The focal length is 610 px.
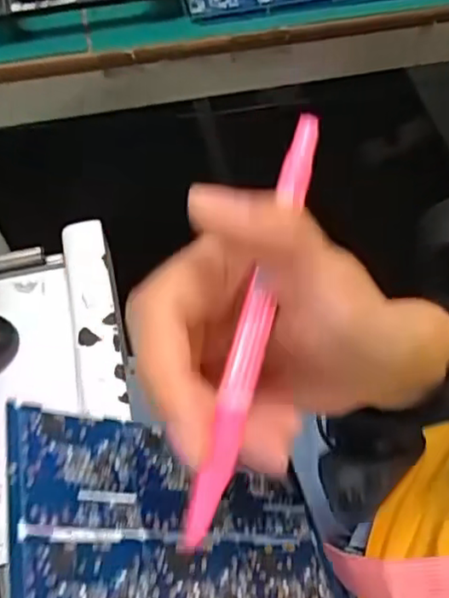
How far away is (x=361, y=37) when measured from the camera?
44.1 centimetres

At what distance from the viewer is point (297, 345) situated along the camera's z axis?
19.5 cm

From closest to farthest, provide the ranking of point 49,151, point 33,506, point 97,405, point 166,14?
point 33,506, point 97,405, point 166,14, point 49,151

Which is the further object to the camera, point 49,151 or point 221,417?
point 49,151

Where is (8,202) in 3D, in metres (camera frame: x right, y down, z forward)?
(-0.173, -0.078, 0.504)

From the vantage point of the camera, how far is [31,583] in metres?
0.182

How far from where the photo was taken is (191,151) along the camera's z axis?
54.2 centimetres

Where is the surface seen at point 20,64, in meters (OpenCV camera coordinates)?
(-0.135, -0.156, 0.414)

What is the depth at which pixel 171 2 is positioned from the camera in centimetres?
42.5

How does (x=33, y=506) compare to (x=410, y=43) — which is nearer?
(x=33, y=506)

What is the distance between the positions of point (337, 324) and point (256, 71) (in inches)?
12.44

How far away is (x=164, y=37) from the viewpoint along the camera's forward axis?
42.3 centimetres

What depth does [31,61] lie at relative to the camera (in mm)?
414

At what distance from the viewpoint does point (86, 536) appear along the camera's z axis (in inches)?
7.97

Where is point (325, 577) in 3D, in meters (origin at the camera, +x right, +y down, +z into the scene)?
(0.041, 0.114, 0.249)

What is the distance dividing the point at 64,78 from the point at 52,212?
5.16 inches

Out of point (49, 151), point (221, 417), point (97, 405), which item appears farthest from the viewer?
point (49, 151)

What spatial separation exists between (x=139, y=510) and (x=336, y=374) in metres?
0.085

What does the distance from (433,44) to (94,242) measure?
29.8 cm

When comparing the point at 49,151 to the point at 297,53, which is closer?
the point at 297,53

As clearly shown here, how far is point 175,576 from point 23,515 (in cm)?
5.5

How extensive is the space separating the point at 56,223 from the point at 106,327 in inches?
6.65

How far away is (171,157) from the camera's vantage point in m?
0.534
